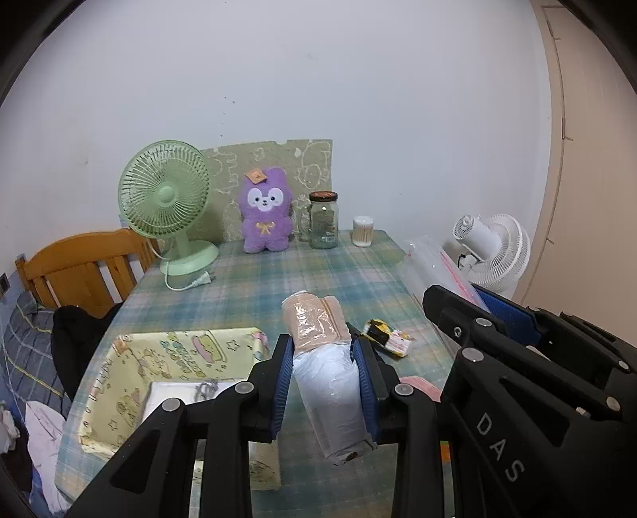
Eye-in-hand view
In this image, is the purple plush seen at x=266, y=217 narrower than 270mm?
Yes
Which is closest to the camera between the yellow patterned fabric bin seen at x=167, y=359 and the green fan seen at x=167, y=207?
The yellow patterned fabric bin
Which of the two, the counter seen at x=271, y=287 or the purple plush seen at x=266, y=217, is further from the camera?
The purple plush
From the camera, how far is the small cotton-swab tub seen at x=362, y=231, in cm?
63.6cm
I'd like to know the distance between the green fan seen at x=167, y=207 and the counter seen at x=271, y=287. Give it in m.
0.280m
